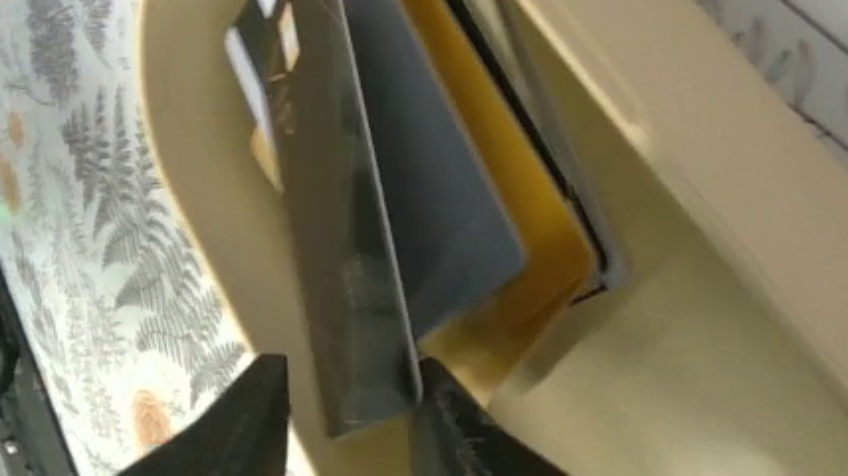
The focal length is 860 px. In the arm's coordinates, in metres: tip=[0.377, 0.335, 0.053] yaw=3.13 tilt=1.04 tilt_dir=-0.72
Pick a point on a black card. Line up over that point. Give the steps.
Black card: pixel (347, 237)
Going straight down, the gripper lands at: (348, 368)
Offset right in the image ≈ -0.001 m
Offset up in the image ≈ 0.023 m
Image right, in the arm's axes = (cos(yaw), sin(yaw)) = (cos(3.13), sin(3.13)) = (-1.000, 0.012)
Image up, in the arm's axes = (-sin(yaw), cos(yaw)) = (-0.012, -1.000)
Move = offset right × image right + offset up × image up = -0.001 × (-1.000, 0.012) + 0.023 × (-0.012, -1.000) = (0.001, -0.023) m
Goal = tip + move = (0.377, 0.335) + (0.001, -0.023) = (0.378, 0.312) m
Length of the move = √(0.001² + (-0.023)²) = 0.023 m
Lined up already (within 0.02 m)? 0.023 ≥ 0.02, so no
